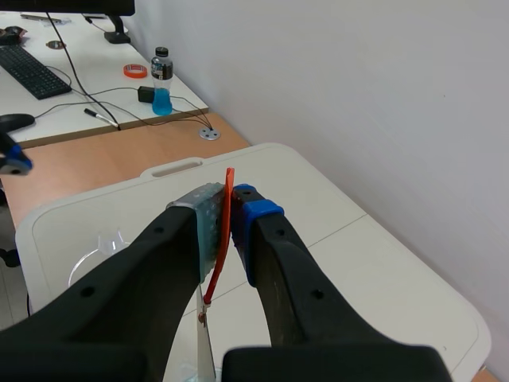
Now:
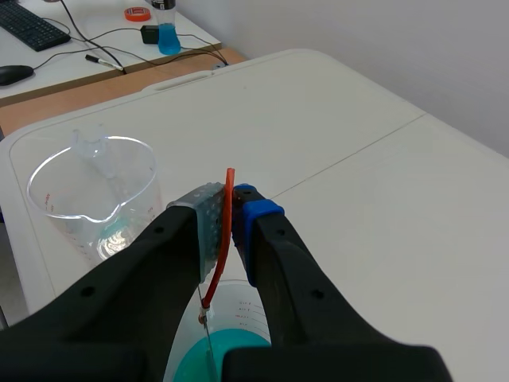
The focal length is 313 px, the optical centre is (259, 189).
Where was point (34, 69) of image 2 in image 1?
[35, 118]
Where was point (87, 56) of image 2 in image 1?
[85, 110]
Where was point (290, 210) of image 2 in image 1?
[253, 295]
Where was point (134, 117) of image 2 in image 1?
[135, 201]
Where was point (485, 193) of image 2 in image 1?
[401, 287]
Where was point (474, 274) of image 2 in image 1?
hidden
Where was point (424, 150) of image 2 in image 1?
[361, 247]
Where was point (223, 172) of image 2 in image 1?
hidden
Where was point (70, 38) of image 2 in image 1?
[71, 89]
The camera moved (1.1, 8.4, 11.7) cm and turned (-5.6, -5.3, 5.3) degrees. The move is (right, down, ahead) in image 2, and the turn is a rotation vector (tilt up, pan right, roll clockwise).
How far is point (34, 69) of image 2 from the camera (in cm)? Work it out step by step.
Match in image 1: (35, 118)
Lens distortion: small
With the camera's turn undone = (35, 118) rotated by (5.6, 5.3, -5.3) degrees = (65, 110)
Disparity in y = 110 - 69 = 41 px
Pixels from centre = 110 - 189 = -79 px
Depth = (focal length * move down - pixels from centre * move ahead) / disparity = (313 * 8.4 - (-79) * 11.7) / 41 = (2629.2 - (-924.3)) / 41 = 3553.5 / 41 = 86.7 cm
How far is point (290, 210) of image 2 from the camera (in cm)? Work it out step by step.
Match in image 1: (253, 295)
Lens distortion: small
With the camera's turn undone = (253, 295) rotated by (5.6, 5.3, -5.3) degrees = (290, 261)
Disparity in y = 261 - 210 = 51 px
Pixels from centre = 261 - 189 = 72 px
Depth = (focal length * move down - pixels from centre * move ahead) / disparity = (313 * 8.4 - 72 * 11.7) / 51 = (2629.2 - 842.4) / 51 = 1786.8 / 51 = 35.0 cm
